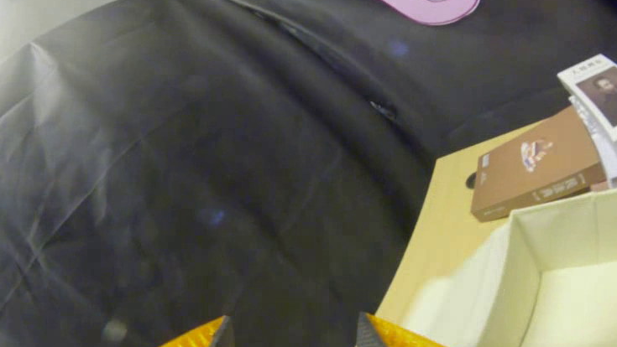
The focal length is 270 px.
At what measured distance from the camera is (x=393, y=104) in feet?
2.88

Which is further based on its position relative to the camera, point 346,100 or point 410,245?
point 346,100

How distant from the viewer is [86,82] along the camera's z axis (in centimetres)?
52.3

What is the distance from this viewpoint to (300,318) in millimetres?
544

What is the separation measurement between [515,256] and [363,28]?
0.82m

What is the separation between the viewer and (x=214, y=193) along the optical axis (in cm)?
57.1

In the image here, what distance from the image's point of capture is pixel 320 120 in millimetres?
761

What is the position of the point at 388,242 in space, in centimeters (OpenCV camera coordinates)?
(22.0, 21.0, 70.6)

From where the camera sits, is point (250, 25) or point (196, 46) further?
point (250, 25)

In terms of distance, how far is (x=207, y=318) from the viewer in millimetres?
462

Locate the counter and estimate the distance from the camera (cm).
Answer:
(436, 236), 56.3 cm

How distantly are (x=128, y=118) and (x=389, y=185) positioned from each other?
72.9 centimetres

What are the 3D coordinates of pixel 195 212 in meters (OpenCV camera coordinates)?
(-0.238, 0.089, 0.539)

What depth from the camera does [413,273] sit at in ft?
1.79

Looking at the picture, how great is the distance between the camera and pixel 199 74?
25.98 inches

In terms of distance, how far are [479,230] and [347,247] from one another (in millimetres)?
325

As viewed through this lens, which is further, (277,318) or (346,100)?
(346,100)

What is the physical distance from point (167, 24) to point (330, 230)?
35.24 inches
